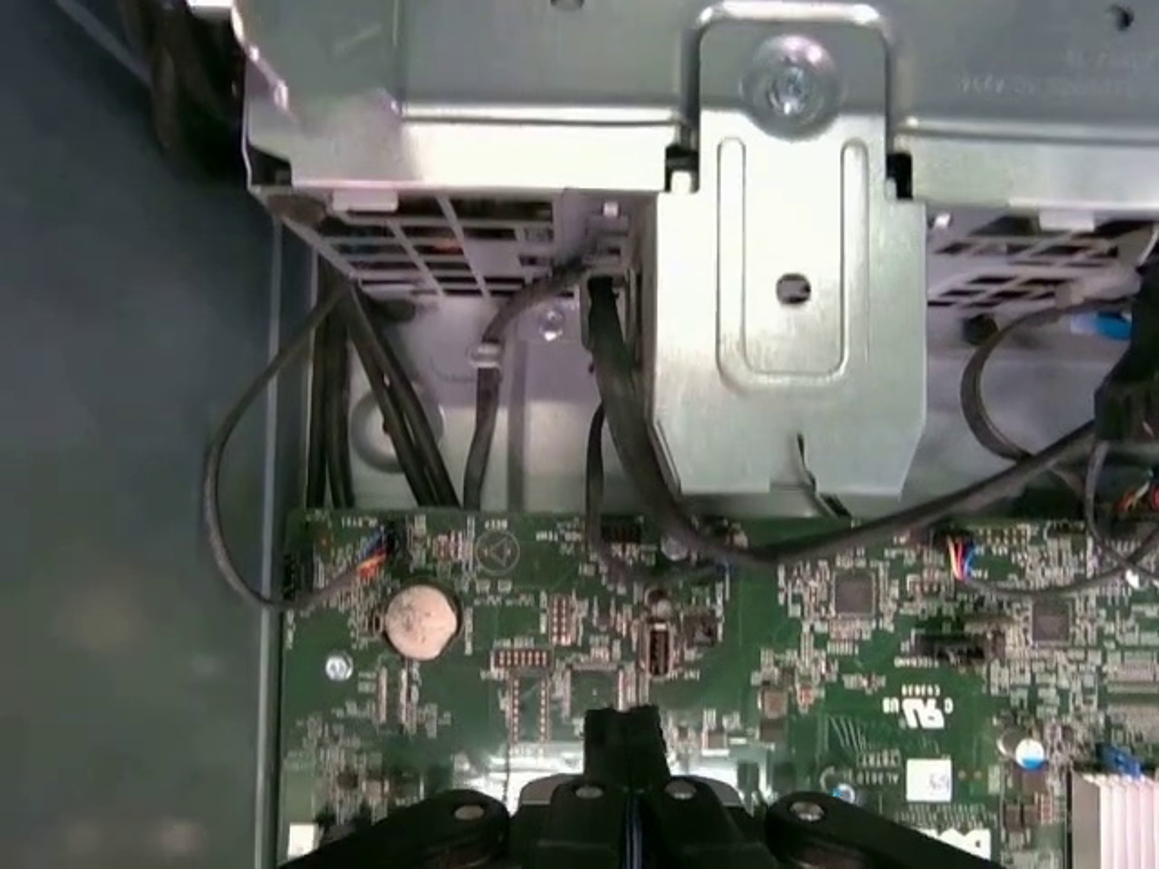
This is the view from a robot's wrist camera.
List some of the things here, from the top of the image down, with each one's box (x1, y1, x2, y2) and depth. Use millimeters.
silver metal chassis: [190, 0, 1159, 494]; 126 mm
silver metal bracket: [645, 2, 925, 494]; 126 mm
silver screw: [768, 62, 817, 118]; 127 mm
black cable: [464, 259, 589, 511]; 220 mm
black connector: [1094, 264, 1159, 444]; 156 mm
black cable: [342, 282, 460, 507]; 211 mm
black cable: [589, 286, 1092, 568]; 134 mm
black cable: [960, 301, 1128, 496]; 195 mm
silver screw: [540, 306, 565, 342]; 217 mm
black cable: [1083, 440, 1159, 585]; 198 mm
green circuit board: [279, 511, 1159, 869]; 203 mm
silver screw: [324, 652, 353, 683]; 200 mm
silver screw: [790, 802, 824, 822]; 100 mm

